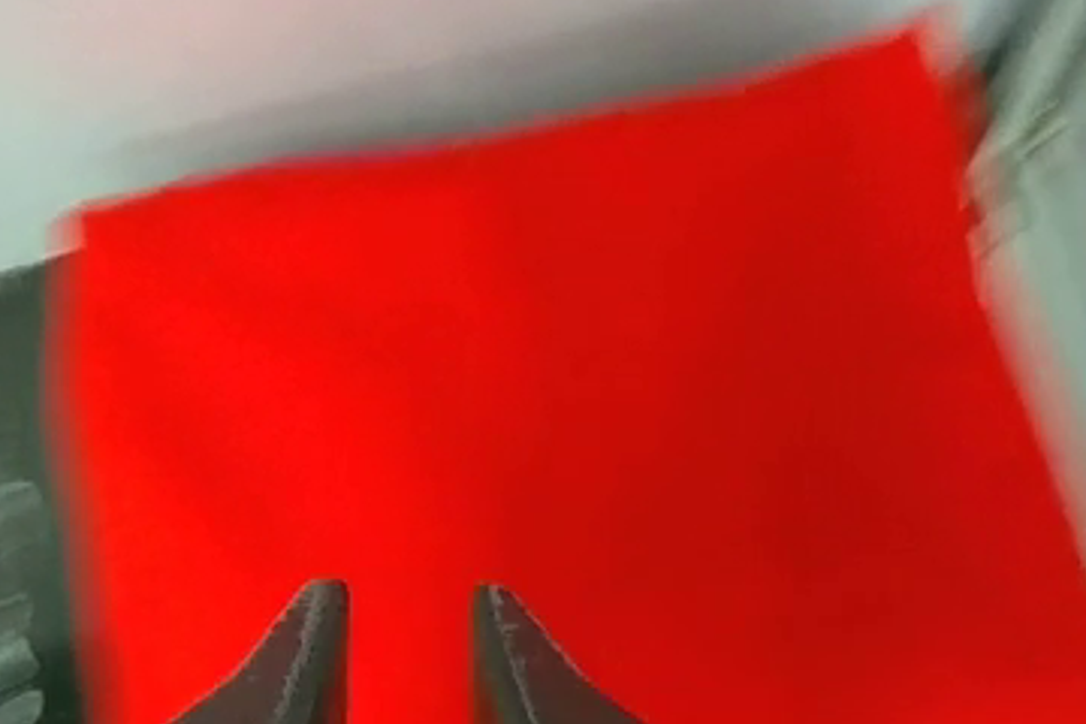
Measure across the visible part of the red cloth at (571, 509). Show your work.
True span ≈ 24.1 cm
Edges: (86, 611), (1022, 416)
Span in pixels = sqrt((1022 - 86)^2 + (611 - 416)^2) = 956 px
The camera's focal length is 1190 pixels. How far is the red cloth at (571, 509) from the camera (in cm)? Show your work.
Depth = focal length * true span / span in pixels = 1190 * 24.1 / 956 = 30.0 cm
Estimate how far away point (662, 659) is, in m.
0.287
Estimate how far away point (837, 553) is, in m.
0.285
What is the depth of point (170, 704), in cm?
30.3
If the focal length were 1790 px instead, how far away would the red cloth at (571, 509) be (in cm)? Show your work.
Depth = focal length * true span / span in pixels = 1790 * 24.1 / 956 = 45.1 cm
